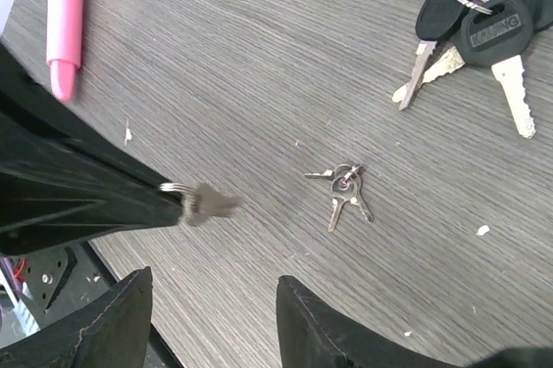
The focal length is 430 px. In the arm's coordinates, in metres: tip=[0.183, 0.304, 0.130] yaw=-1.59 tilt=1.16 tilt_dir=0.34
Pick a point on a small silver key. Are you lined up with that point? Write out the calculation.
Small silver key: at (210, 203)
Where the gripper would land if lowered straight down: (343, 288)
Error right in the picture: about -0.031 m
Error up in the picture: about 0.038 m
Picture right, in the arm's axes = (cos(yaw), sin(yaw)) = (cos(-1.59), sin(-1.59)) = (-0.019, -1.000)
Picture up, in the arm's axes = (-sin(yaw), cos(yaw)) = (1.000, -0.019)
Move = error right * picture right + error up * picture up = -0.031 * (-0.019, -1.000) + 0.038 * (1.000, -0.019) = (0.039, 0.030) m
Target = tip + move = (0.183, 0.304) + (0.039, 0.030) = (0.222, 0.334) m
Length of the move = sqrt(0.039^2 + 0.030^2) = 0.049 m
Lined up (within 0.02 m)? 0.049 >= 0.02, so no
